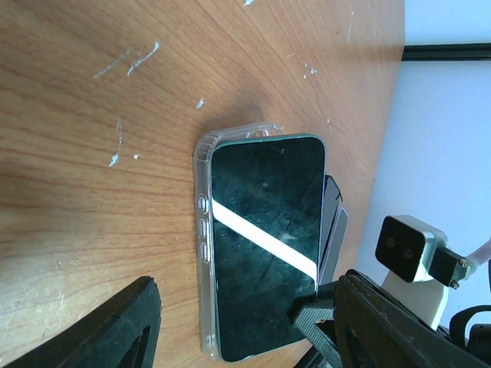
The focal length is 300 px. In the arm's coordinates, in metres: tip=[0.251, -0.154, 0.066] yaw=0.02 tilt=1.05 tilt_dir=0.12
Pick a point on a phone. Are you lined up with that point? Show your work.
Phone: pixel (266, 179)
Where the gripper would land if it went straight down: (122, 246)
Error right in the image ≈ 0.071 m
Error up in the image ≈ 0.013 m
Image right, in the arm's axes = (cos(yaw), sin(yaw)) = (cos(0.02), sin(0.02)) = (1.000, 0.020)
Image up, in the arm's axes = (-sin(yaw), cos(yaw)) = (-0.020, 1.000)
Move = error right × image right + error up × image up = 0.071 × (1.000, 0.020) + 0.013 × (-0.020, 1.000) = (0.071, 0.014) m
Goal = tip + move = (0.251, -0.154) + (0.071, 0.014) = (0.322, -0.140) m
Distance to move = √(0.071² + 0.014²) = 0.072 m
Lined up (within 0.02 m)? 0.072 ≥ 0.02, so no
